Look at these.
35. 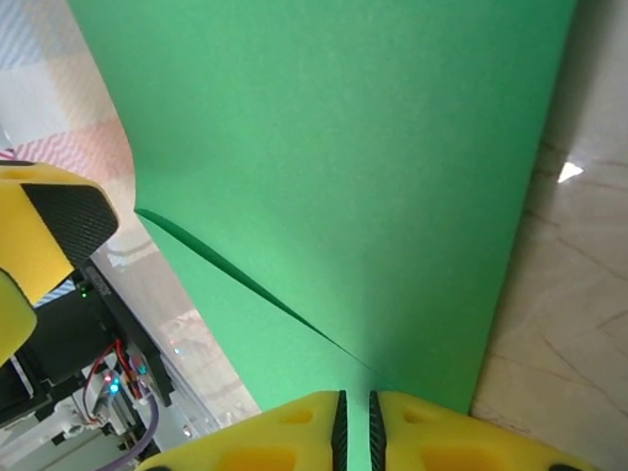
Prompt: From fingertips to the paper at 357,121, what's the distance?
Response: Looks like 58 millimeters.

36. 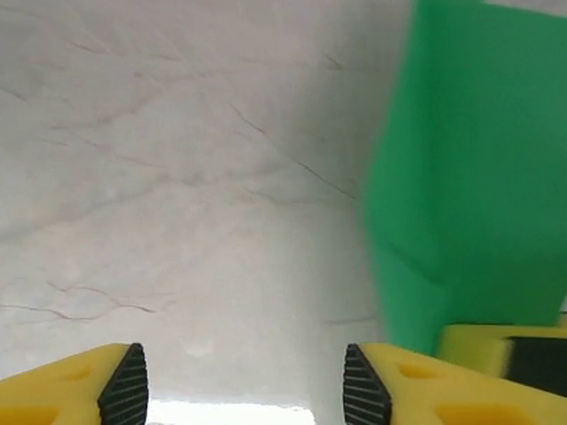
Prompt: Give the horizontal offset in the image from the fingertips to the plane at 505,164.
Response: Best guess: 88 millimeters to the right.

